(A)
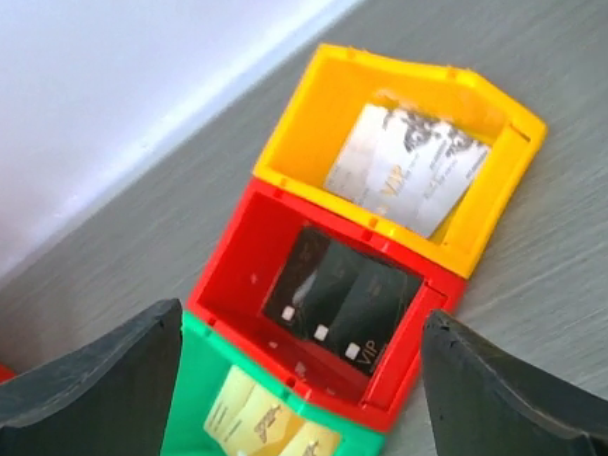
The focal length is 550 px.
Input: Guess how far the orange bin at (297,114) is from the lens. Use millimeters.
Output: 440 mm.
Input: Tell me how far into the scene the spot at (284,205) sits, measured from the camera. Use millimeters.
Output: 459 mm.
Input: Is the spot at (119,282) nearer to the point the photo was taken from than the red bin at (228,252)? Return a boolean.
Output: False
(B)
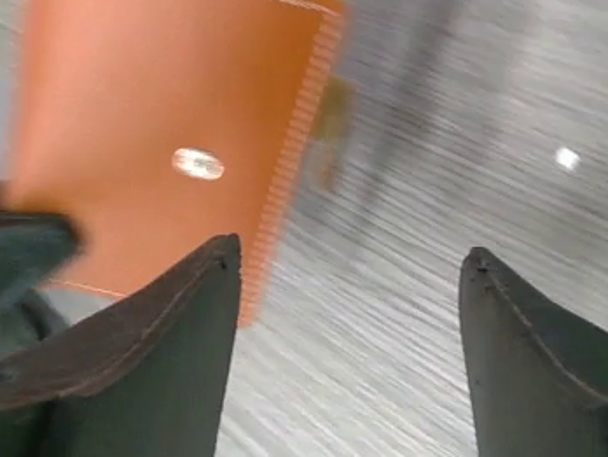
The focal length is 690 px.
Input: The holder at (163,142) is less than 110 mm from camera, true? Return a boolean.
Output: False
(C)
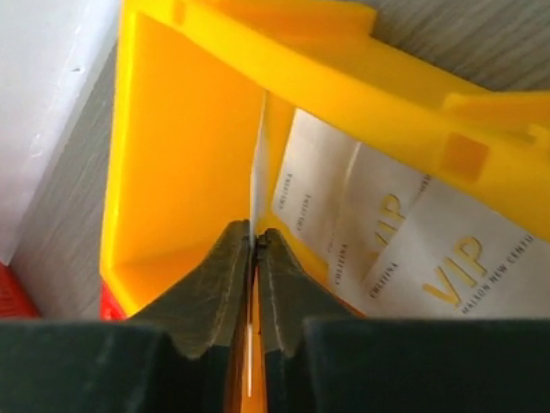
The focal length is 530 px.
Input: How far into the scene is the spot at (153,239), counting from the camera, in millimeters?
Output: 203 mm.
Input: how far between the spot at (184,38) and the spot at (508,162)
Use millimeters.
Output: 115 mm.
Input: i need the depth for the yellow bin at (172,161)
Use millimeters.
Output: 190 mm.
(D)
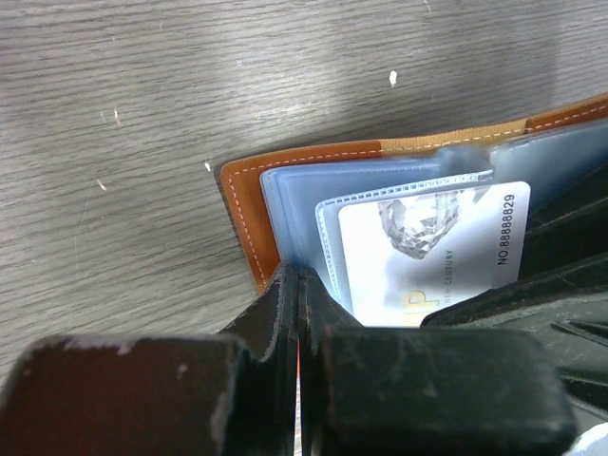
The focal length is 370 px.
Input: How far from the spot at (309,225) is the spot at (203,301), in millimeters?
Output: 52 mm.
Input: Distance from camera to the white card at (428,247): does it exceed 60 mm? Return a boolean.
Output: True
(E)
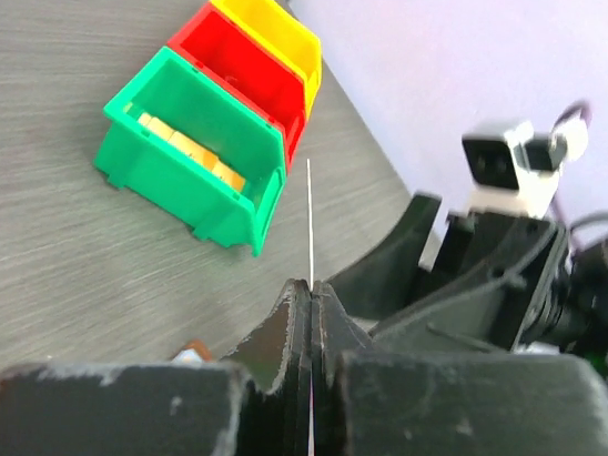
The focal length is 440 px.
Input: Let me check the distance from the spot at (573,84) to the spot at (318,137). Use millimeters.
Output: 365 mm.
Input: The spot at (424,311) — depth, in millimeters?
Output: 218 mm.
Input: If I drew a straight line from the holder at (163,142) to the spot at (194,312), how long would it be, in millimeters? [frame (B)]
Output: 73 mm.
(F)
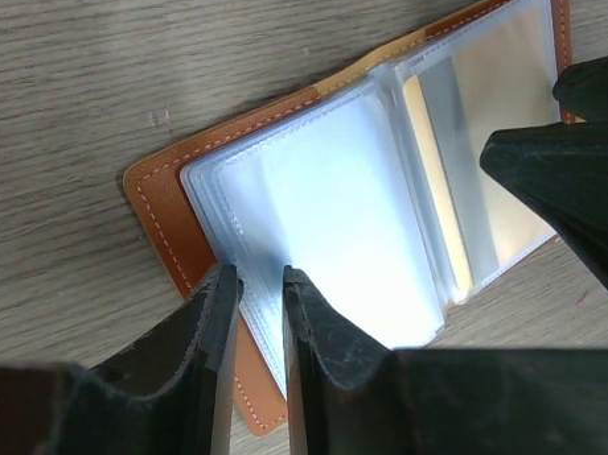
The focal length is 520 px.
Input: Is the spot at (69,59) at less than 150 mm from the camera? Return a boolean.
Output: True
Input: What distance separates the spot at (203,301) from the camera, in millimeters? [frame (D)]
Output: 146 mm.
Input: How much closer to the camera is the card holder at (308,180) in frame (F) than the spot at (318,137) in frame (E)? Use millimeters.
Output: 507 mm.
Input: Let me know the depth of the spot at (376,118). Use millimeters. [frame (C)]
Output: 93 mm.
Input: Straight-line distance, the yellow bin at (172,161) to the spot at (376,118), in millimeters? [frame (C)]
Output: 111 mm.
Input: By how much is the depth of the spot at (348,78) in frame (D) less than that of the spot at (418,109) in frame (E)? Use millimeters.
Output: 602 mm.
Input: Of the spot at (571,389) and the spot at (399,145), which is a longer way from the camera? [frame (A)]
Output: The spot at (399,145).
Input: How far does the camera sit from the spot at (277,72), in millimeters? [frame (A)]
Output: 579 mm.
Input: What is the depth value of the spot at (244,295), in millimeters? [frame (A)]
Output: 470 mm.
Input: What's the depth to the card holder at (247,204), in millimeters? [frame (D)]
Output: 136 mm.
